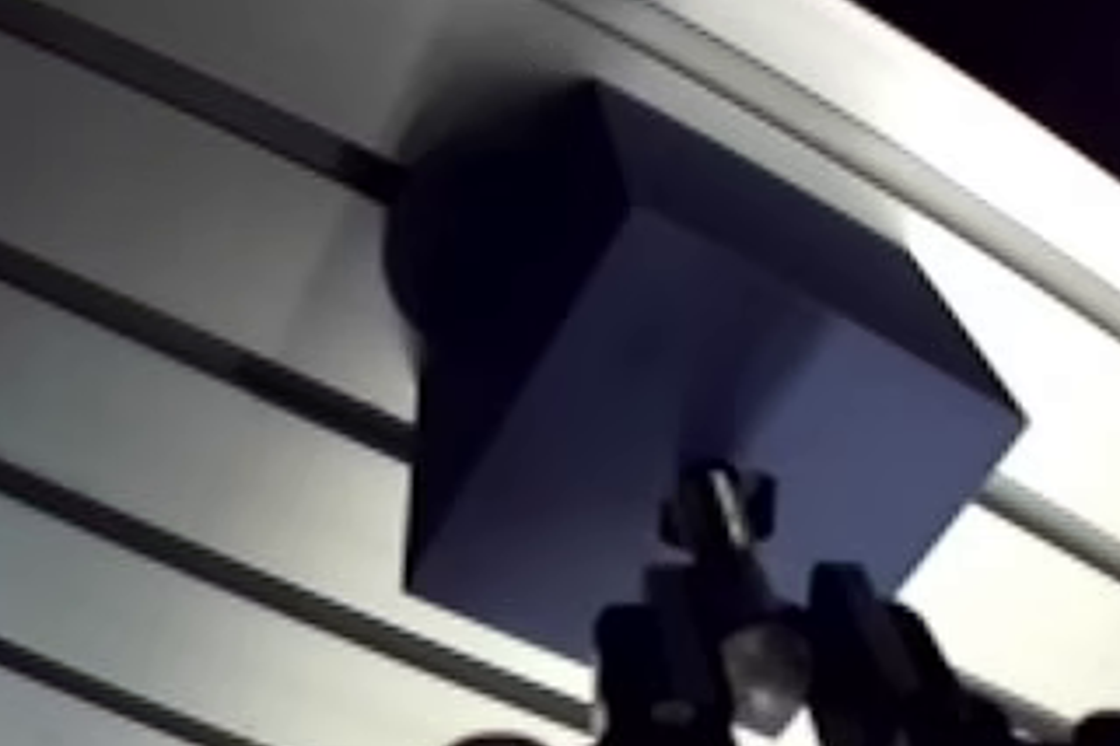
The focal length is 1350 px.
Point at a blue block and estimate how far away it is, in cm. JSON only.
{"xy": [670, 320], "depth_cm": 19.2}
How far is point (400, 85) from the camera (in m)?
0.242
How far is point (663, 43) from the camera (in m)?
0.244
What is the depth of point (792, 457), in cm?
20.4
